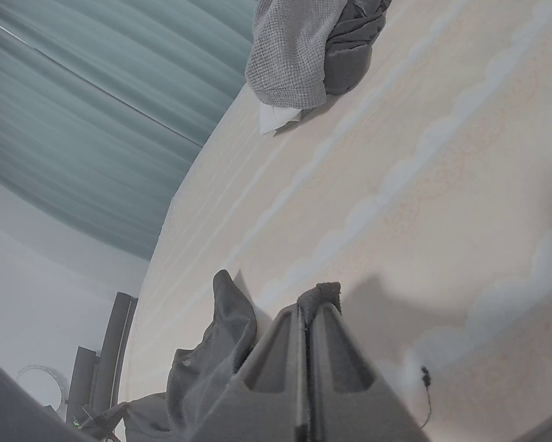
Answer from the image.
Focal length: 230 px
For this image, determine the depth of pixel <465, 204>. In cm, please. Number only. 7.5
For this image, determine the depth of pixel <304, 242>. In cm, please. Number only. 15.7
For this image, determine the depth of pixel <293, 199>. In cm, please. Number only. 18.8
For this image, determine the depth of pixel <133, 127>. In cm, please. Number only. 139.8
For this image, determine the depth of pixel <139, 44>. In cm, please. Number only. 102.1
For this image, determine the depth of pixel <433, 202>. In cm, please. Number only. 8.8
